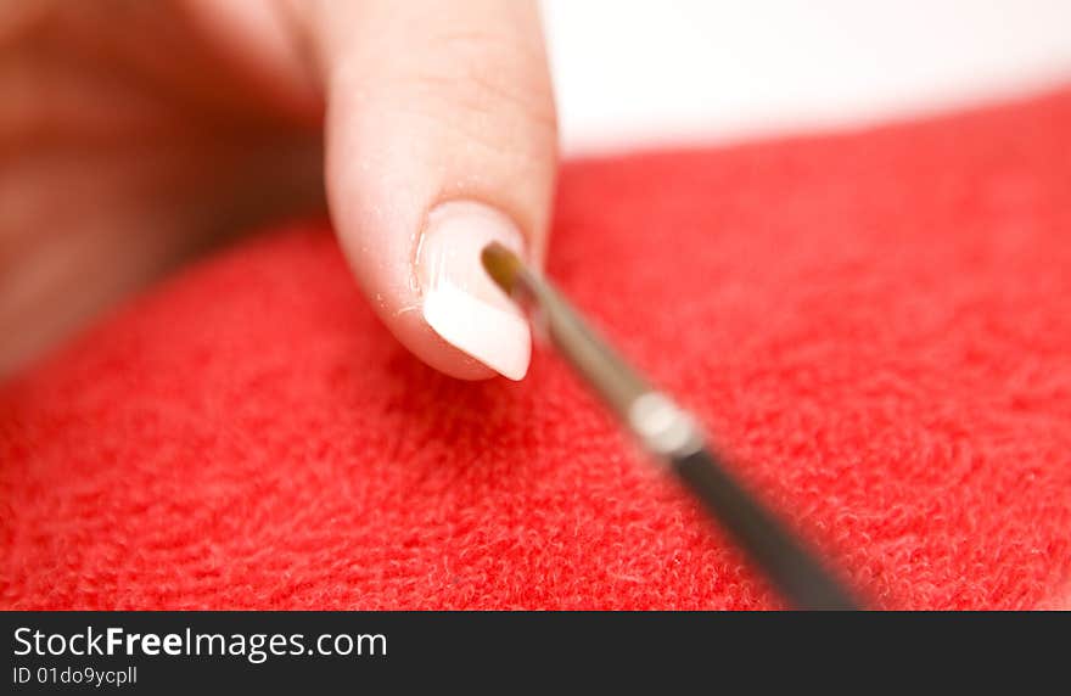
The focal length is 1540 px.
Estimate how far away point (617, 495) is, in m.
0.155
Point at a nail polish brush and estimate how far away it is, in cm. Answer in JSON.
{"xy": [671, 439], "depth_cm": 12.3}
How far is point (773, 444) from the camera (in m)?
0.160
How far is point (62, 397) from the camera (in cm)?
18.2
